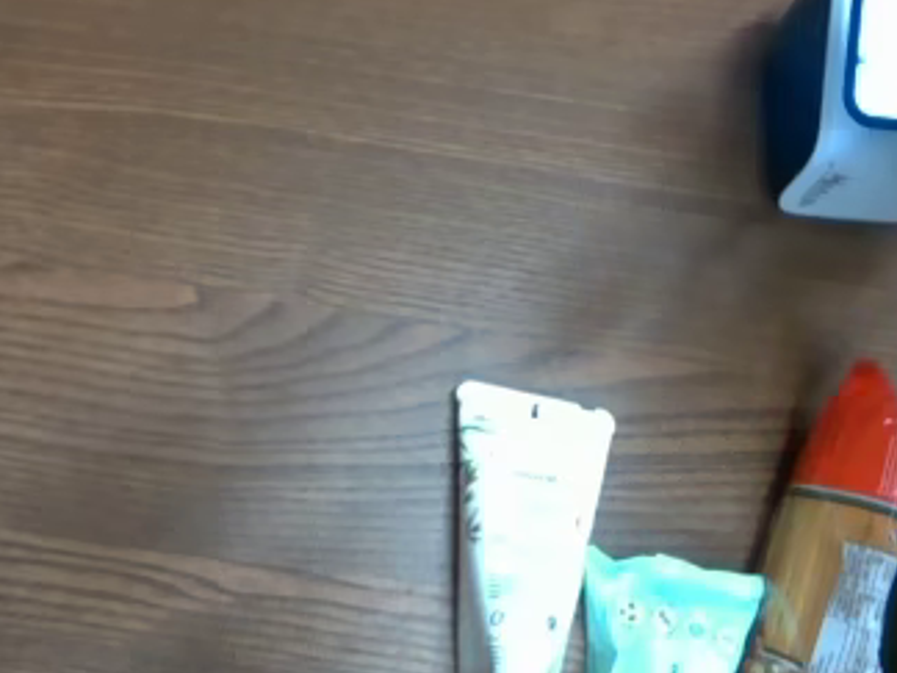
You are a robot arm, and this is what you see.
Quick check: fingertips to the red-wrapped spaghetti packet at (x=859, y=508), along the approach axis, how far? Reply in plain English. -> 23.6 cm forward.
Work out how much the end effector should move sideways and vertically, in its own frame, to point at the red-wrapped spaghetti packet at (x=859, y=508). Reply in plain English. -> It's 20.0 cm right and 19.0 cm down.
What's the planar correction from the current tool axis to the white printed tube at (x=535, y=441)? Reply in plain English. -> Move 6.3 cm right and 18.1 cm down.
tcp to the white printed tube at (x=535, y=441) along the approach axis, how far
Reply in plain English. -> Approximately 27.2 cm.
